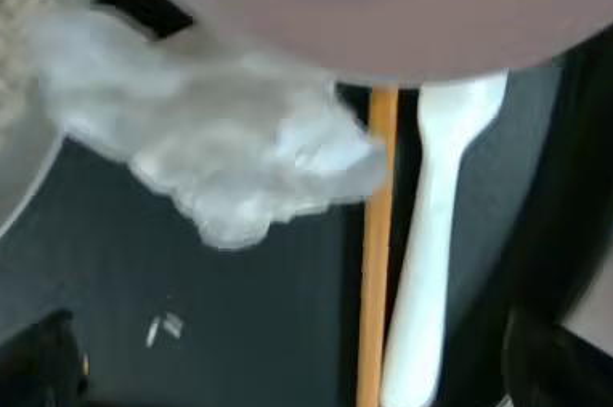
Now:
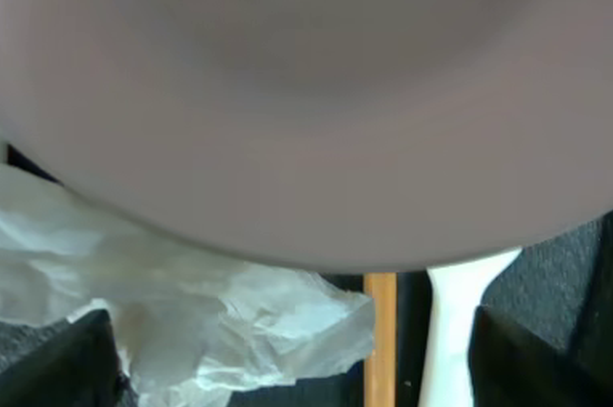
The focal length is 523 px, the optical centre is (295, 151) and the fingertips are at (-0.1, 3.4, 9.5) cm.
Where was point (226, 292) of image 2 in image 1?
[277, 136]
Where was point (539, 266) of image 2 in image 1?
[506, 136]
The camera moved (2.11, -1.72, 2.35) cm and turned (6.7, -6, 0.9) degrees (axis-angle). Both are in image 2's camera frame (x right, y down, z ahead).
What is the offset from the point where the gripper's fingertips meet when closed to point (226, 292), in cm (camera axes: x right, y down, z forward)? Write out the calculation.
Same point in image 1: (277, 136)
Lens distortion: small
Without the rotation = (277, 136) rotated by (-6.7, 6, -0.9) degrees = (332, 197)
Disparity in x = 332 - 226 = 106 px
Pixels from centre = 332 - 295 = 37 px
Depth = (focal length · move right - pixels from centre · move ahead) / disparity = (523 · 2.11 - 37 · 2.35) / 106 = (1103.53 - 86.95) / 106 = 1016.58 / 106 = 9.6 cm
Right of the camera = (x - centre x) · depth / focal length = (226 - 295) · 9.6 / 523 = -1.3 cm
Down from the camera = (y - centre y) · depth / focal length = (292 - 151) · 9.6 / 523 = 2.6 cm
From the fingertips = (right, down, depth) - fingertips = (-1.3, 2.6, 9.6) - (-0.1, 3.4, 9.5) = (-1.2, -0.8, 0.1) cm
Is that point where the fingertips would close? yes
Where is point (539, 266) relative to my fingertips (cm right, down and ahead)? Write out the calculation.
Same point in image 1: (506, 136)
Lens distortion: small
Without the rotation = (506, 136) rotated by (-6.7, 6, -0.9) degrees = (574, 194)
Disparity in y = 194 - 266 = -72 px
Pixels from centre = 194 - 151 = 43 px
Depth = (focal length · move down - pixels from centre · move ahead) / disparity = (523 · (-1.72) - 43 · 2.35) / (-72) = (-899.56 - 101.05) / (-72) = -1000.61 / (-72) = 13.9 cm
Right of the camera = (x - centre x) · depth / focal length = (539 - 295) · 13.9 / 523 = 6.5 cm
Down from the camera = (y - centre y) · depth / focal length = (266 - 151) · 13.9 / 523 = 3.1 cm
From the fingertips = (right, down, depth) - fingertips = (6.5, 3.1, 13.9) - (-0.1, 3.4, 9.5) = (6.6, -0.3, 4.4) cm
Is that point where the fingertips would close? no
